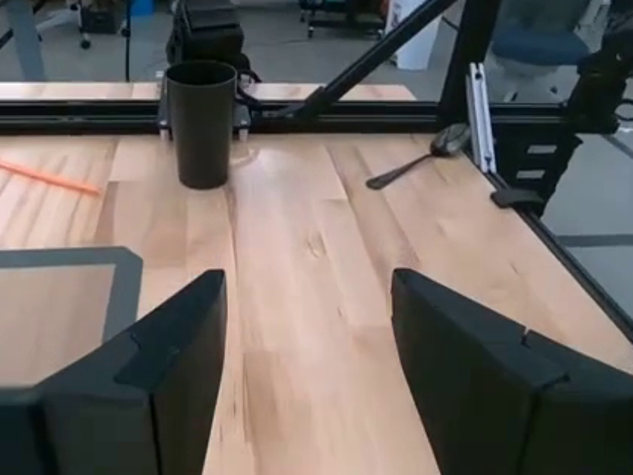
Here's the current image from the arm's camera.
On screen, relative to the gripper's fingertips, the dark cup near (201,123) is higher.
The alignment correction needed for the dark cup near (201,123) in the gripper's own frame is 0.084 metres left and 0.039 metres down.
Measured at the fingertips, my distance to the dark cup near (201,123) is 0.443 metres.
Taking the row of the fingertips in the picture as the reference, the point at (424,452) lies below it.
